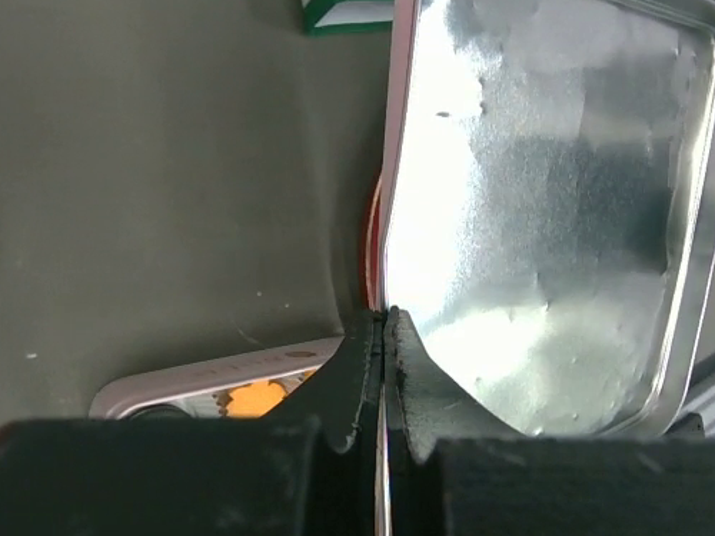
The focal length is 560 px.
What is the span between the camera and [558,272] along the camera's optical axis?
20.2 centimetres

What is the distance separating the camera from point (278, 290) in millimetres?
374

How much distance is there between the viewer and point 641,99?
0.680 ft

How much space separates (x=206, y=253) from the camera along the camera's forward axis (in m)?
0.35

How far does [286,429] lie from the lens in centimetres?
3.6

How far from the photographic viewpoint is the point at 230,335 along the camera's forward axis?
0.36 m

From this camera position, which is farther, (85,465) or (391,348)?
(391,348)

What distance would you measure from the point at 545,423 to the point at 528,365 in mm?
30

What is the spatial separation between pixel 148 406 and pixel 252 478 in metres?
0.28

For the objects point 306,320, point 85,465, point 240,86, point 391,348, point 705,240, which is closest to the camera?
point 85,465

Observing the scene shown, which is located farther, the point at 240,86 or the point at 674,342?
the point at 240,86

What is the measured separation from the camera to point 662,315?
0.25 m

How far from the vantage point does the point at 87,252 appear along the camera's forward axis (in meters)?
0.31

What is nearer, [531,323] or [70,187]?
[531,323]

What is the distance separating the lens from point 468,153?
0.17 metres

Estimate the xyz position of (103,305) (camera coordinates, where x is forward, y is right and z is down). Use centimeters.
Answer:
(32.0, -14.3, 2.1)

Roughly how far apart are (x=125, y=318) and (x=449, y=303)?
22.3 cm

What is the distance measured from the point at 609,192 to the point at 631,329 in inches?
2.54

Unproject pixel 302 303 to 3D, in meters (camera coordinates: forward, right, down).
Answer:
(0.383, -0.037, 0.024)

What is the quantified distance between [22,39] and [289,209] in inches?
6.84

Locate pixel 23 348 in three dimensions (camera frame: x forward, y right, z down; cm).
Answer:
(30.1, -17.6, 4.2)

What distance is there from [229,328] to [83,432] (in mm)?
329

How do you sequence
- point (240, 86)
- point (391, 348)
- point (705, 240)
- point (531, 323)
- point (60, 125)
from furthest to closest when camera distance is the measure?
point (240, 86) > point (60, 125) > point (705, 240) > point (531, 323) > point (391, 348)
